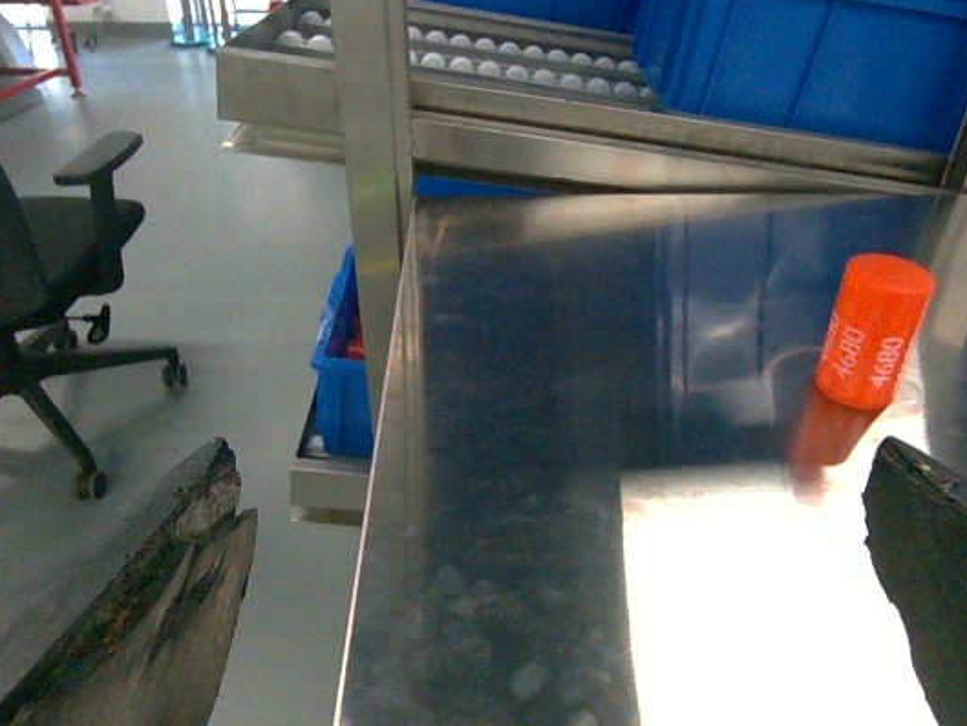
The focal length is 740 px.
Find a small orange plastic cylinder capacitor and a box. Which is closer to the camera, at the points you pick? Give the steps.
Small orange plastic cylinder capacitor: pixel (885, 295), depth ~ 40.5 cm
Box: pixel (340, 392), depth ~ 98.9 cm
Comparison: 40.5 < 98.9
Closer: small orange plastic cylinder capacitor
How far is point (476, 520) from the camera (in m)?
0.368
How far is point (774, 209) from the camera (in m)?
0.723
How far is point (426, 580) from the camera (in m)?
0.335
